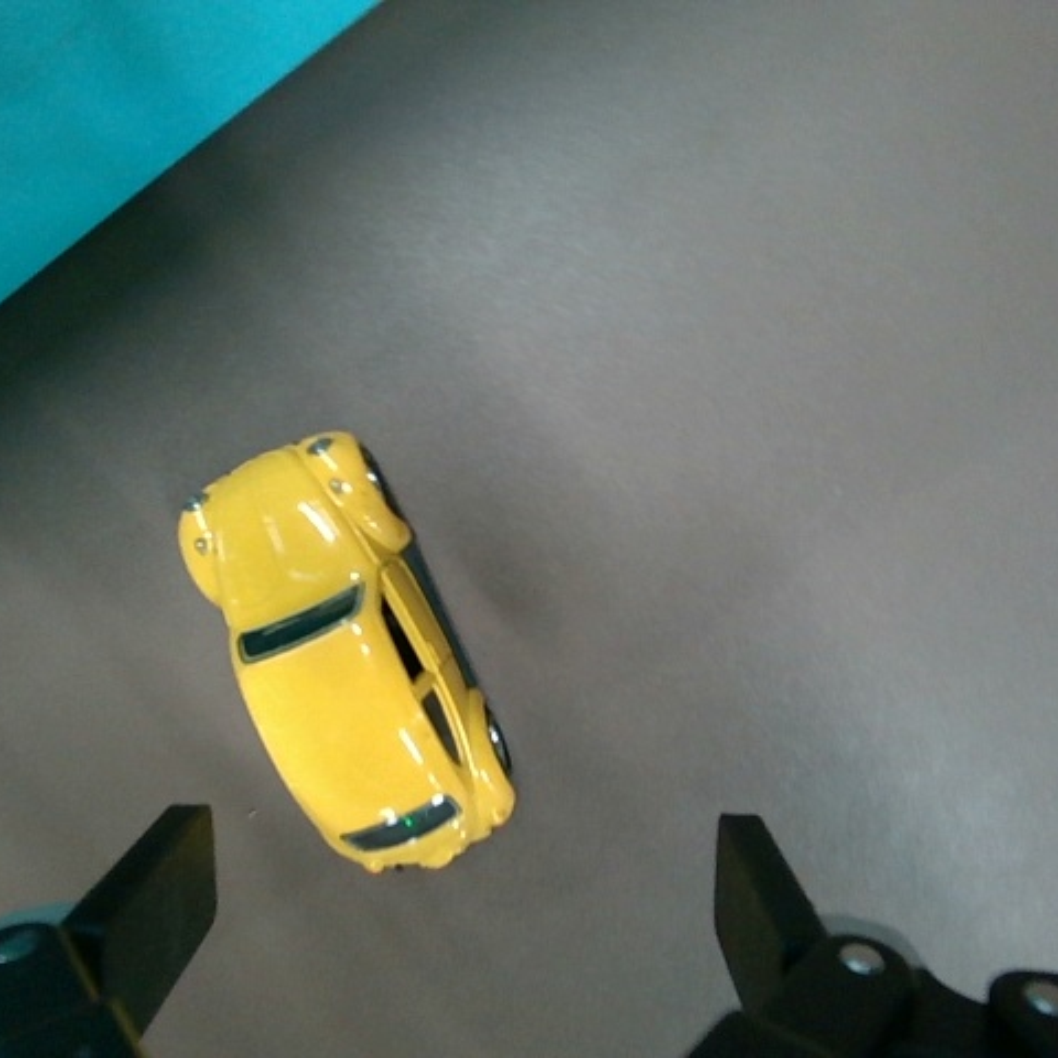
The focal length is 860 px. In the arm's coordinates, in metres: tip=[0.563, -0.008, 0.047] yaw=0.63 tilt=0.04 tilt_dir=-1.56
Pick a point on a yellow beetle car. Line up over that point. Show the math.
Yellow beetle car: at (378, 728)
Where the gripper would land: (478, 793)
Gap right in the picture ~ -0.020 m
Gap up in the picture ~ 0.020 m
Picture right, in the arm's axes = (cos(yaw), sin(yaw)) = (cos(0.63), sin(0.63)) = (0.808, 0.589)
Picture up, in the arm's axes = (-sin(yaw), cos(yaw)) = (-0.589, 0.808)
Move = gap right * picture right + gap up * picture up = -0.020 * (0.808, 0.589) + 0.020 * (-0.589, 0.808) = (-0.028, 0.004) m
Target = tip + move = (0.563, -0.008) + (-0.028, 0.004) = (0.535, -0.004) m
Distance to move = sqrt((-0.028)**2 + 0.004**2) = 0.028 m
Lined up to begin with (within 0.02 m)? 0.028 >= 0.02, so no
